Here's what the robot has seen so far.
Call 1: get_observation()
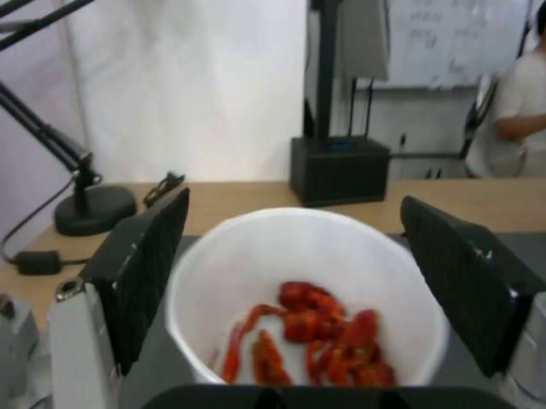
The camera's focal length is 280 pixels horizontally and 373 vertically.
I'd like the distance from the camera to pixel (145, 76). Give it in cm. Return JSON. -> {"estimate_cm": 64.5}
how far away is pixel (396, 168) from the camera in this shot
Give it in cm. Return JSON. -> {"estimate_cm": 310.9}
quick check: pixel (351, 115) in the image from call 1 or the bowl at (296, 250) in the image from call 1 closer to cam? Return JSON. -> {"estimate": "bowl at (296, 250) in the image from call 1"}
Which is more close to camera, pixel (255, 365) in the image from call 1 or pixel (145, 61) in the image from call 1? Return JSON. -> {"estimate": "pixel (255, 365) in the image from call 1"}
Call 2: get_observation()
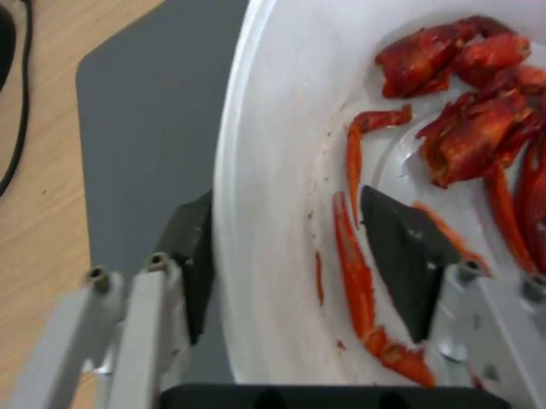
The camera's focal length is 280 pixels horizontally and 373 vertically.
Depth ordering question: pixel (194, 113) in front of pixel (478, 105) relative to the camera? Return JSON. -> {"estimate": false}
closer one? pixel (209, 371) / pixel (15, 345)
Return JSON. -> {"estimate": "pixel (209, 371)"}
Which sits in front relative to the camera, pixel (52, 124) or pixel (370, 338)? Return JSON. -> {"estimate": "pixel (370, 338)"}
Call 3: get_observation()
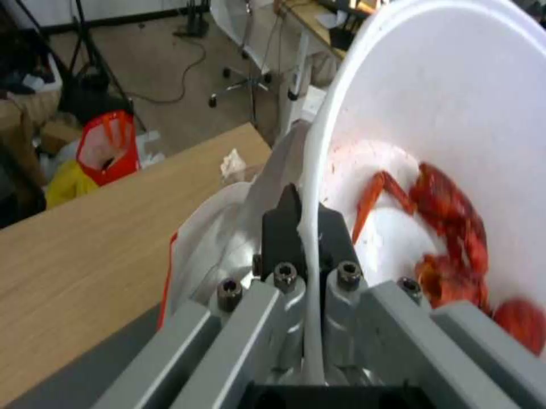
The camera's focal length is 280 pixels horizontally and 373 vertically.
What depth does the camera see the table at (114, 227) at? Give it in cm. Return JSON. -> {"estimate_cm": 57.0}
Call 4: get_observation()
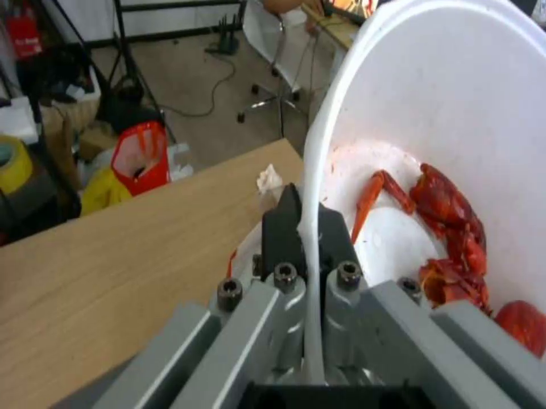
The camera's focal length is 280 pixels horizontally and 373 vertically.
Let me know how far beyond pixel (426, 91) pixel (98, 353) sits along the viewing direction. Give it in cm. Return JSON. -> {"estimate_cm": 23.4}
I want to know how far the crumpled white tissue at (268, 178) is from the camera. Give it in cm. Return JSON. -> {"estimate_cm": 69.0}
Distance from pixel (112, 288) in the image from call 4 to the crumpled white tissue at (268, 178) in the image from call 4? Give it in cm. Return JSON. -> {"estimate_cm": 37.9}
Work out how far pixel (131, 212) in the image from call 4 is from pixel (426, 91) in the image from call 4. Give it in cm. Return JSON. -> {"estimate_cm": 56.8}
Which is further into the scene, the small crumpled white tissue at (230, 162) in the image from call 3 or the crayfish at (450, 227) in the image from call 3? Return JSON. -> {"estimate": "small crumpled white tissue"}
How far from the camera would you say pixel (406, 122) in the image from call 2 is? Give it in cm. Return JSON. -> {"estimate_cm": 15.8}
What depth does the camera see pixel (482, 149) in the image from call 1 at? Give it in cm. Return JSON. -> {"estimate_cm": 196.2}
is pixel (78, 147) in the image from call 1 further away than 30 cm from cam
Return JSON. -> {"estimate": true}
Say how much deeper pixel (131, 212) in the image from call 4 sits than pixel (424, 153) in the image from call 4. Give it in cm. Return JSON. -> {"estimate_cm": 35.5}
